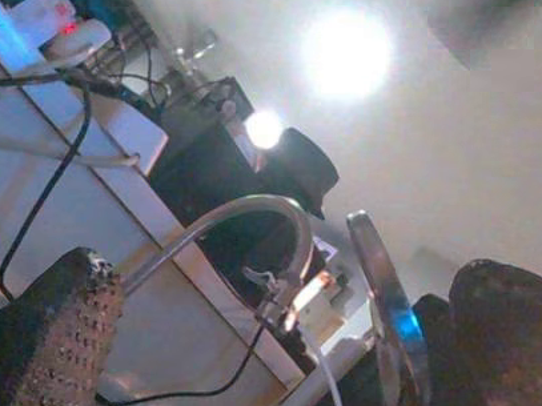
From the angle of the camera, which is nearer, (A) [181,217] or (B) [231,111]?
(A) [181,217]

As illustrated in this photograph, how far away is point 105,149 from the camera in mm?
548

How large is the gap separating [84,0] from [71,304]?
553mm

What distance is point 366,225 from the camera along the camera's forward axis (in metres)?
0.108

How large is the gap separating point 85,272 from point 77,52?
491mm

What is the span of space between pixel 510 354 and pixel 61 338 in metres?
0.067

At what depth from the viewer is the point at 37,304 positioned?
76 millimetres

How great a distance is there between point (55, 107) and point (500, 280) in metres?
0.505

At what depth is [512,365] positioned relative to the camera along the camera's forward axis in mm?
82

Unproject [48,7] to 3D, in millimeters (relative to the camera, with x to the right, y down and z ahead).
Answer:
(-223, -196, 543)

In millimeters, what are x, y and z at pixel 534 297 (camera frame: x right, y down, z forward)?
(40, 15, 83)

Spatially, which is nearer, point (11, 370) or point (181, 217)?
point (11, 370)

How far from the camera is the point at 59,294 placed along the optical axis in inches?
3.15

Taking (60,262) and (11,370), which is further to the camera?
(60,262)

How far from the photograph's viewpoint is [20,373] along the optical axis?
6.5cm

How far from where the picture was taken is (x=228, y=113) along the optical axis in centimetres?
82.2

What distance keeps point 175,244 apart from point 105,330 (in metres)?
0.505

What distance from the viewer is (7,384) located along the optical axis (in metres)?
0.063

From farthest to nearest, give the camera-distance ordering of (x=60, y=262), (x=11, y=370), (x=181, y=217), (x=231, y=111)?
(x=231, y=111), (x=181, y=217), (x=60, y=262), (x=11, y=370)

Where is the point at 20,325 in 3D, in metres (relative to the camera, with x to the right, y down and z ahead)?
(-0.034, 0.017, 0.071)

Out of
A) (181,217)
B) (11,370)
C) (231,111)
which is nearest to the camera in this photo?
(11,370)

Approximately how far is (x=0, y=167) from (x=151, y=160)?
148 millimetres

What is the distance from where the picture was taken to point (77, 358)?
80 mm
